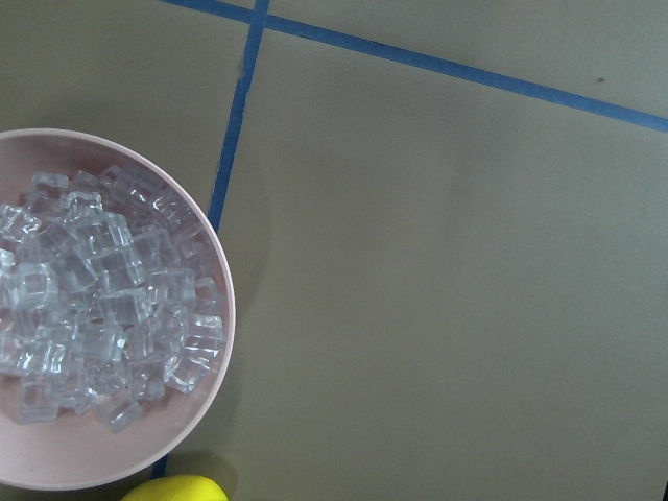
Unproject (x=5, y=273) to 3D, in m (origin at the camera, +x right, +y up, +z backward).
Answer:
(-0.203, -0.016, -0.296)

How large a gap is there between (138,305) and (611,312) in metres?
0.351

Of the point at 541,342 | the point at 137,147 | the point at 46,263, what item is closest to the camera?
the point at 46,263

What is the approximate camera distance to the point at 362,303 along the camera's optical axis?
371 mm

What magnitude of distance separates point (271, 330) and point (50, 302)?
0.149m

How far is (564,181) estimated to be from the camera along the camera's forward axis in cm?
37.2

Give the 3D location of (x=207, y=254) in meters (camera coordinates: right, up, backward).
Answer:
(-0.079, -0.003, -0.299)

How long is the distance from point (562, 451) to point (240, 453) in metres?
0.256

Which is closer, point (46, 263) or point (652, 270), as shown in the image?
point (46, 263)

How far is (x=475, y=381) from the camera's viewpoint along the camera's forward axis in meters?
0.380

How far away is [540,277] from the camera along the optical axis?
37.6 cm

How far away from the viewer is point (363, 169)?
0.364m

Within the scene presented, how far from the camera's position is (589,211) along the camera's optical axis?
37.4 cm

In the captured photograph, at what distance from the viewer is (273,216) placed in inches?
14.29

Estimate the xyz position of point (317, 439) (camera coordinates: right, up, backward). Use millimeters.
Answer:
(-14, -149, -376)

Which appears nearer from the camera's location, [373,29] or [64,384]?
[64,384]

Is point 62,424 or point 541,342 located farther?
point 541,342

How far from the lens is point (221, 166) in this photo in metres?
0.358

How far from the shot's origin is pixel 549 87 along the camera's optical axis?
36.6 centimetres

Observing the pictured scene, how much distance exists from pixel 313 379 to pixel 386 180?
0.163 m

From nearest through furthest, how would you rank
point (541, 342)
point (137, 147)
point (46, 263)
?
point (46, 263) → point (137, 147) → point (541, 342)

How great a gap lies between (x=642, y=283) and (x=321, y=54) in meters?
0.306

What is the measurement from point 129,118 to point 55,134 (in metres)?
0.101
